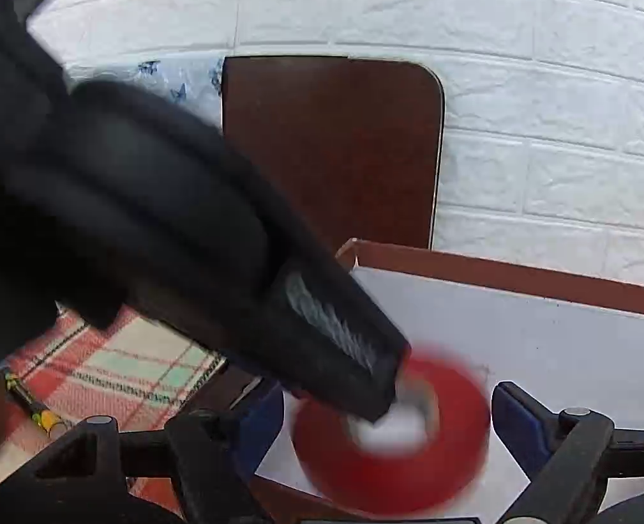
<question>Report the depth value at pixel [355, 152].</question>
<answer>0.40 metres</answer>
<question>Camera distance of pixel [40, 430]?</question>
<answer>0.27 metres</answer>
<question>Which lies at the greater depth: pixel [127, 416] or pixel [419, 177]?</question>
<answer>pixel [419, 177]</answer>
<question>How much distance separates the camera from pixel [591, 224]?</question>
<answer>0.39 metres</answer>
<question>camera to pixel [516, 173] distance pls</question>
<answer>0.39 metres</answer>
